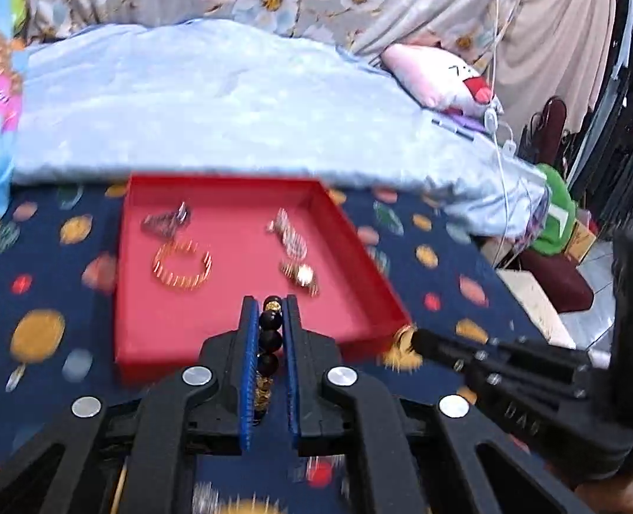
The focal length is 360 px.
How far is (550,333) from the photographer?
85.7cm

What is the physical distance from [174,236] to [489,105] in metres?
1.176

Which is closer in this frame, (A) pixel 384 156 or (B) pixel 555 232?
(A) pixel 384 156

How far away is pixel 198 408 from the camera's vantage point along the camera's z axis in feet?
0.236

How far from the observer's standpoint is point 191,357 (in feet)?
0.765

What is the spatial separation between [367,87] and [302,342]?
1.097 metres

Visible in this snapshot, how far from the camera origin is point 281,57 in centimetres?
96.9

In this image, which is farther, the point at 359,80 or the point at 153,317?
the point at 359,80

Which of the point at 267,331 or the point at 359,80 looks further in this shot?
the point at 359,80

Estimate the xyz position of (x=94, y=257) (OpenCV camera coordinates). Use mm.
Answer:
(-226, 5, 323)

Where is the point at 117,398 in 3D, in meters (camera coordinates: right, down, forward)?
(-0.147, 0.114, 0.233)

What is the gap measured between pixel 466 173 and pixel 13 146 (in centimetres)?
80.8

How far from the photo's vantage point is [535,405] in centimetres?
12.6

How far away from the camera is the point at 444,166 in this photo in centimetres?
68.5

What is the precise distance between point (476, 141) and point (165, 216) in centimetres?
91.5

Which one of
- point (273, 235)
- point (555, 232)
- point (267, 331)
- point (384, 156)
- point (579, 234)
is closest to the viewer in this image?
point (267, 331)

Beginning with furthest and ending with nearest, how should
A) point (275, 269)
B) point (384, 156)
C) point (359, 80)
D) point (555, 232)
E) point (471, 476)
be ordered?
point (555, 232)
point (359, 80)
point (384, 156)
point (275, 269)
point (471, 476)

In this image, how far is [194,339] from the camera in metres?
0.295

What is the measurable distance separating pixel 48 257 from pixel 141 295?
0.386 ft

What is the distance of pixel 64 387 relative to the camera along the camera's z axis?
219mm

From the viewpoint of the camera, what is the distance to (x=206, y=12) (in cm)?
92.9

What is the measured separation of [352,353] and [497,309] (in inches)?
10.09

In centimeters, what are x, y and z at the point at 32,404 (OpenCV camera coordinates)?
(-20.8, 12.3, 19.6)
